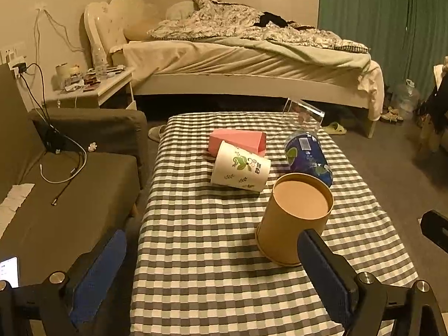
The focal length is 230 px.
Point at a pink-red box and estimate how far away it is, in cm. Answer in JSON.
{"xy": [253, 141], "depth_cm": 37.9}
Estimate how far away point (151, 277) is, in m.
0.24
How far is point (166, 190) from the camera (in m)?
0.36
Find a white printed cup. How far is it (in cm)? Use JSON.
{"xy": [239, 168], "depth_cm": 33.2}
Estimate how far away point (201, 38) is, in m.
1.32
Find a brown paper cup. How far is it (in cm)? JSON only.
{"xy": [280, 227], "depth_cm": 23.5}
